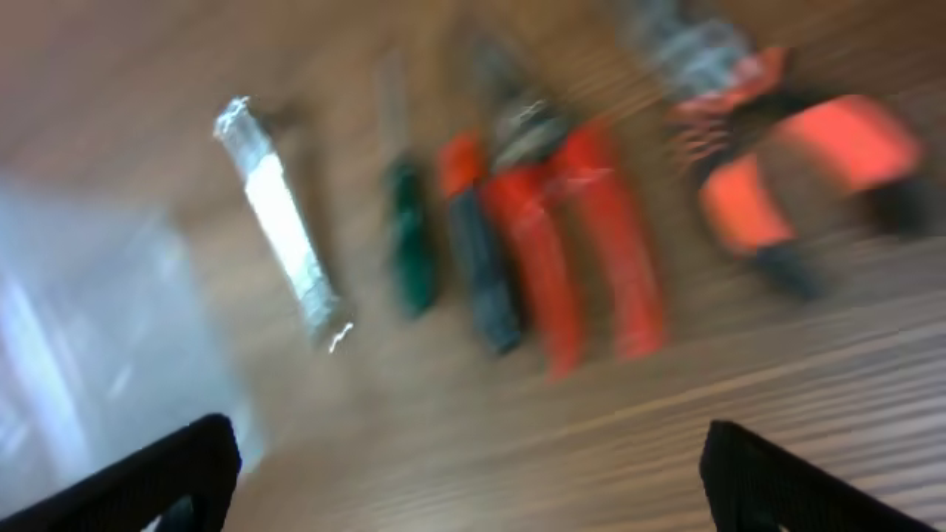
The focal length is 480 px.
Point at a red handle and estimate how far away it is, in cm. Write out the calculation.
Position in the image: (599, 192)
Endpoints: (578, 129), (652, 350)
Apparent size = sqrt((652 - 578)^2 + (350 - 129)^2) = 233 px
Real size: about 10.2 cm
Distance from the camera = focal length * real size / apparent size = 480 * 10.2 / 233 = 21.0 cm
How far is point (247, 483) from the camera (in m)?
0.273
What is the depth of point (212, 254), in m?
0.272
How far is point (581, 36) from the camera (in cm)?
21.1
